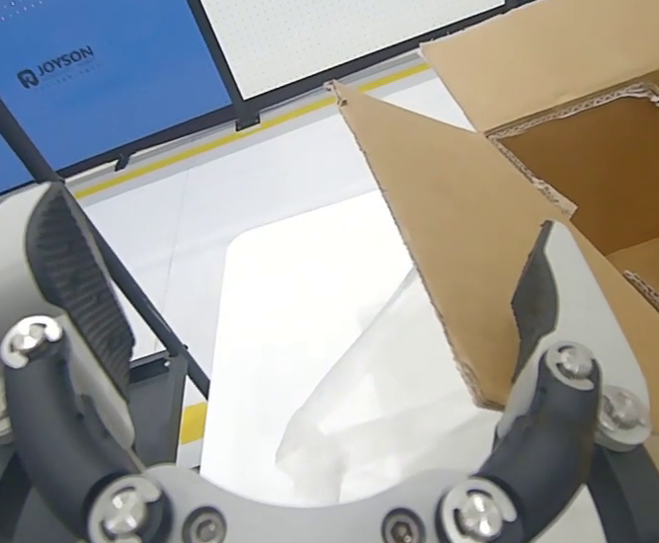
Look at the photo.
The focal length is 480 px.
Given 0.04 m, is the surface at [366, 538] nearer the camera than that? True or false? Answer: False
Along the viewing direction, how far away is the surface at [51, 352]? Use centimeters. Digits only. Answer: 8
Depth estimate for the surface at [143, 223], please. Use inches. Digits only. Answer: 79
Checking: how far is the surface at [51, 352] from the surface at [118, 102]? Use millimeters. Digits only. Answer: 2541
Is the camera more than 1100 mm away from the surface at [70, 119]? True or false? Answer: True
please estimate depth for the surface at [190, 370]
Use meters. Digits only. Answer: 0.81
